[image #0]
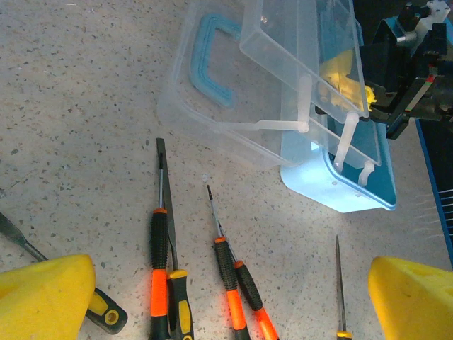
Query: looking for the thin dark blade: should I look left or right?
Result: right
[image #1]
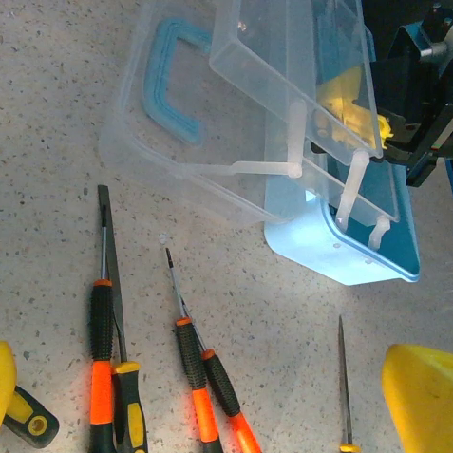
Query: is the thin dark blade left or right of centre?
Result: right
